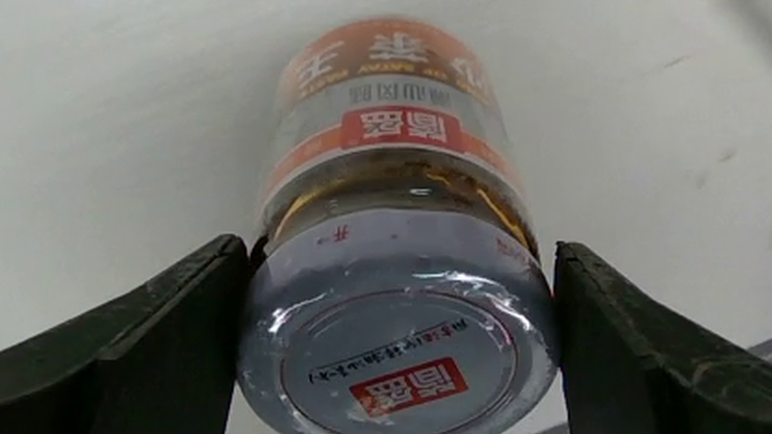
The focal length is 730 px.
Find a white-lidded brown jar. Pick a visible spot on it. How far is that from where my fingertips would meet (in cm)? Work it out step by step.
Where the fingertips would meet: at (401, 256), depth ≈ 14.9 cm
White-lidded brown jar: at (401, 332), depth ≈ 12.4 cm
Forward = object depth − fingertip depth = 12.4 − 14.9 = -2.5 cm
Right of the fingertips ≈ 0.1 cm
Down from the fingertips ≈ 1.0 cm
Total distance = √(forward² + right² + down²) = √((-2.5)² + 0.1² + 1.0²) = 2.7 cm
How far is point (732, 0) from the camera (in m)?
0.289
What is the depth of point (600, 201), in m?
0.310
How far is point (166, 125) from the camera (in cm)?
26.0
